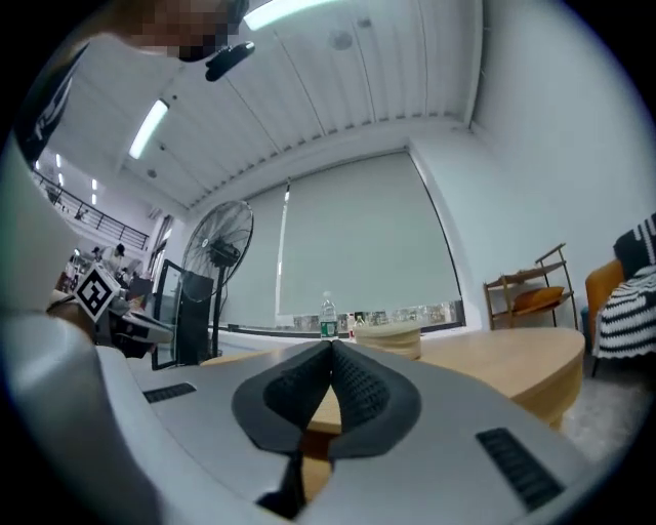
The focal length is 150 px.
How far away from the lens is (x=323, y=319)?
0.549m

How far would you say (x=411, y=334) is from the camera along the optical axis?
0.359m

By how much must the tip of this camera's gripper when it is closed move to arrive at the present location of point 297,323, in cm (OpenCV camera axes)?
(-35.9, 62.1, 152.4)

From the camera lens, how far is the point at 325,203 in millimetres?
1909

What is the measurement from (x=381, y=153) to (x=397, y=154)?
0.221m

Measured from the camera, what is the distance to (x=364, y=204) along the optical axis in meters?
1.730

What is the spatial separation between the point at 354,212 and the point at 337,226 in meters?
0.247

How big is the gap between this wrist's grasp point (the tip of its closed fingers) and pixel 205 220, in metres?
1.440

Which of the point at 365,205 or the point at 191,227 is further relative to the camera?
the point at 191,227

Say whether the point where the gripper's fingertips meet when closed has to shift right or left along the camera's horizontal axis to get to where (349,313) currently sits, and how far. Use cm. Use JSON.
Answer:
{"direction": "right", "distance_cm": 17.4}

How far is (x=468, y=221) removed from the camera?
1094 millimetres

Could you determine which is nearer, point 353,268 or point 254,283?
point 353,268

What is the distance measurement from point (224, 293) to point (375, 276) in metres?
2.062

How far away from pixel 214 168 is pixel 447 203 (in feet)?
11.614

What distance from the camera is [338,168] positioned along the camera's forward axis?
207.1 cm

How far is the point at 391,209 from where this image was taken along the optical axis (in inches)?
63.31

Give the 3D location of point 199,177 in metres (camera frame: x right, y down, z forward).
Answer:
(-2.546, -1.639, 2.250)

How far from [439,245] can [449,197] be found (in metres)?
0.486

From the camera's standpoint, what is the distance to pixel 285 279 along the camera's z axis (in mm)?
1721

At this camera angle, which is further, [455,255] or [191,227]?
[191,227]

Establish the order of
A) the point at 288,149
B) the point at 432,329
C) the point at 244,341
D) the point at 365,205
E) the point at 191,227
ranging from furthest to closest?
the point at 191,227 > the point at 288,149 > the point at 365,205 > the point at 244,341 > the point at 432,329

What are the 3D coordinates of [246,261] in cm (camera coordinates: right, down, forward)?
(-118.6, -0.7, 202.9)

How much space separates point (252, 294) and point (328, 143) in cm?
229.7

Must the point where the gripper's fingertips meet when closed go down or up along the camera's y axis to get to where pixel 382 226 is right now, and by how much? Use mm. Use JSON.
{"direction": "up", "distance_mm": 438}

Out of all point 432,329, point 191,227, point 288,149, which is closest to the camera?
point 432,329

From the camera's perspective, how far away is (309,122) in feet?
5.750

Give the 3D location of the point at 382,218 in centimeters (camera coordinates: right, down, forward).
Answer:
(56.0, -47.1, 160.1)
